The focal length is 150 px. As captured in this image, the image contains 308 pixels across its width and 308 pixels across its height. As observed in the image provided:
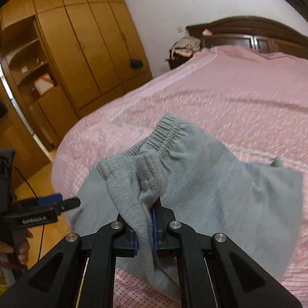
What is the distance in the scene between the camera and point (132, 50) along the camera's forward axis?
2137 millimetres

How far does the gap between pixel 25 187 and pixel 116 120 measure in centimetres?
193.2

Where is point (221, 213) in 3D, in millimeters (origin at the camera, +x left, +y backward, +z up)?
(-73, -136, -63)

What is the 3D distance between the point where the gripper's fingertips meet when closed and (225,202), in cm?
8.8

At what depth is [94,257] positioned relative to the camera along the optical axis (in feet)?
0.163

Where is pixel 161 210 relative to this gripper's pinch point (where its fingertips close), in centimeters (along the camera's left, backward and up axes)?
(-1.1, 3.5, 0.1)

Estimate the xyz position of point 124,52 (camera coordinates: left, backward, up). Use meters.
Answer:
(0.491, -2.021, 1.748)

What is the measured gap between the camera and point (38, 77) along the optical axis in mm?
1280

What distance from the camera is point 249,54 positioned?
0.976 metres

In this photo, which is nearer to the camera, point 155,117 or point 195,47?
point 155,117

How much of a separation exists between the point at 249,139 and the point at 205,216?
178 mm

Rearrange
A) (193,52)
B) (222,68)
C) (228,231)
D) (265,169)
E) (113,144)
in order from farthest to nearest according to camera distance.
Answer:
(193,52) > (222,68) > (113,144) > (265,169) > (228,231)

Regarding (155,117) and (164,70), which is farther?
(164,70)

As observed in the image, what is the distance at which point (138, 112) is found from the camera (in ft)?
1.380

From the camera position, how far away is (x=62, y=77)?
1404 mm

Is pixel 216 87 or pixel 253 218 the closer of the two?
pixel 253 218

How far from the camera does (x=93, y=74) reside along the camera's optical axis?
68.95 inches

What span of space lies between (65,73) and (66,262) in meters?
2.071

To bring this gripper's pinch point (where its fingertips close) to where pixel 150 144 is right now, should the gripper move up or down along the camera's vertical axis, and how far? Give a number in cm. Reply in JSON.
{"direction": "up", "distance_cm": 5.0}

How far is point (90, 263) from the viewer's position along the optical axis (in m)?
0.045

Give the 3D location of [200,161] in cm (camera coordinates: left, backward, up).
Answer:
(-5.1, -15.5, -0.8)

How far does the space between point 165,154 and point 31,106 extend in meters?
2.050

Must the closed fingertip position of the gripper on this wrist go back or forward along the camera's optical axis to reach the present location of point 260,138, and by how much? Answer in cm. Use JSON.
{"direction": "forward", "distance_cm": 9.3}

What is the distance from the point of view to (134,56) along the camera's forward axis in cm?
223.0

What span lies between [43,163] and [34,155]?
189 mm

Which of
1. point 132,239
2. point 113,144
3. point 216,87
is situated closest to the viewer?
point 132,239

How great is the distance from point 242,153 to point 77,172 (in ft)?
1.136
